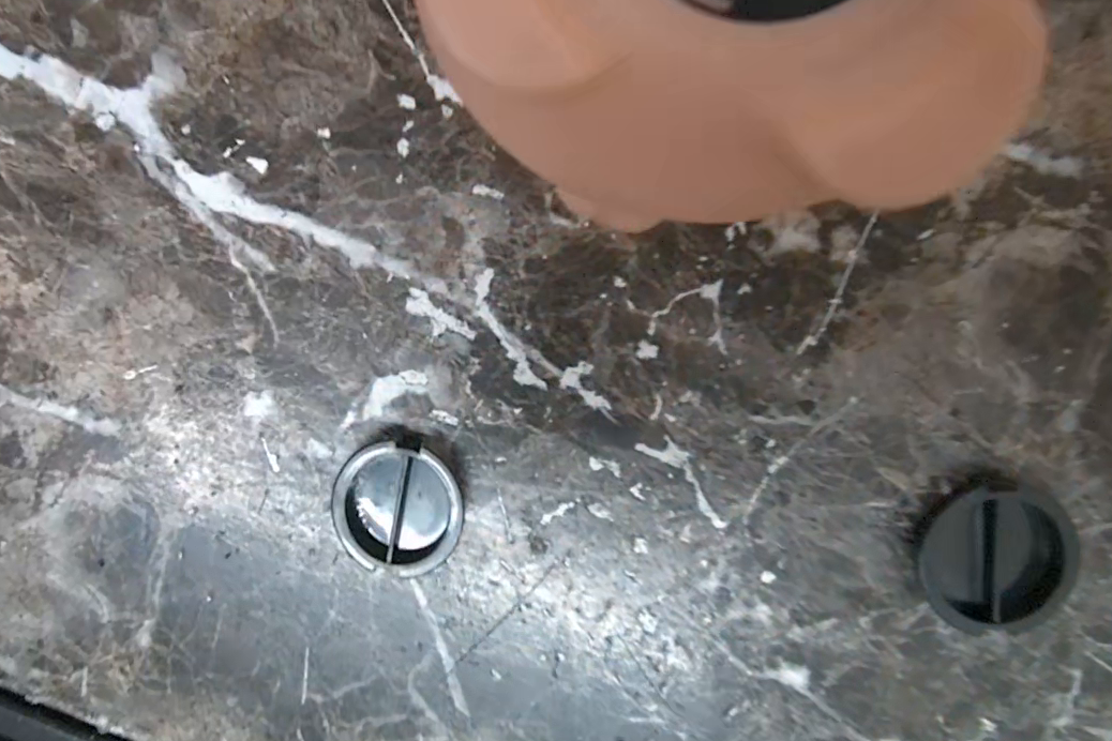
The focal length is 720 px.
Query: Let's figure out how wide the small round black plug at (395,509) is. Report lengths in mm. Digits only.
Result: 36
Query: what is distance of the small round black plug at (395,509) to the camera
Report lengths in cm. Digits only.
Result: 19.7
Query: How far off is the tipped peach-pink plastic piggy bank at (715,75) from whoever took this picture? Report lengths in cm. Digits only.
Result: 9.2
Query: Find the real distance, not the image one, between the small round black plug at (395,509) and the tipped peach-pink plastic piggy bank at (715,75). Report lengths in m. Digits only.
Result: 0.135
